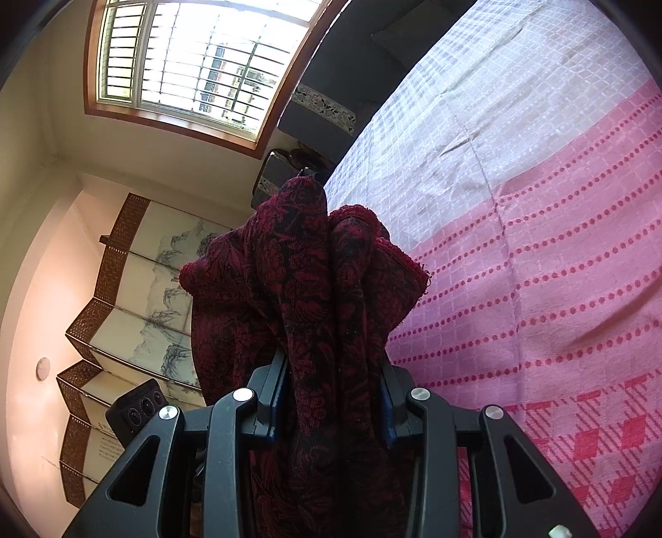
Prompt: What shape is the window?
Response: Rectangular

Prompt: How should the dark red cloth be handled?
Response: Grip it firmly by a gathered fold and lift slowly so it doesn't snag or slip.

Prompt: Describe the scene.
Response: A black two-jawed gripper holds a bunched dark red and black patterned cloth beside a pink and white sheet. Behind it are a barred window with a wooden frame and a folding screen with painted panels. The whole view is tilted.

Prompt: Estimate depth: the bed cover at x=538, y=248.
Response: 4.0 inches

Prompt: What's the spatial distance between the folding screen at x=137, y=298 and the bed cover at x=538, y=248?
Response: 94.9 inches

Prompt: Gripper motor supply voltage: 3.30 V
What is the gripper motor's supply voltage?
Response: 3.30 V

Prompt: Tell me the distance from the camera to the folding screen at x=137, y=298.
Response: 67.9 inches

